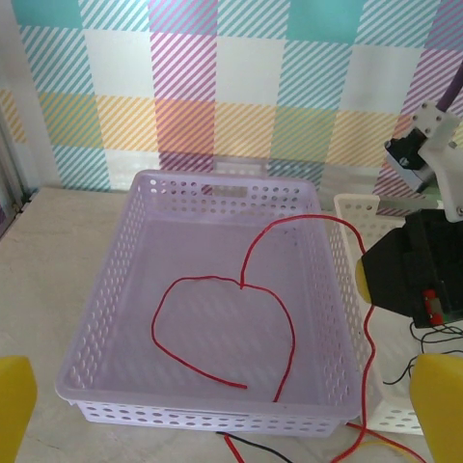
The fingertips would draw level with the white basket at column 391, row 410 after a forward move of 15.3 cm.
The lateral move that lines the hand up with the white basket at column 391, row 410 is 14.6 cm to the right.
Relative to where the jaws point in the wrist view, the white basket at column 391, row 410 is 20.5 cm down.
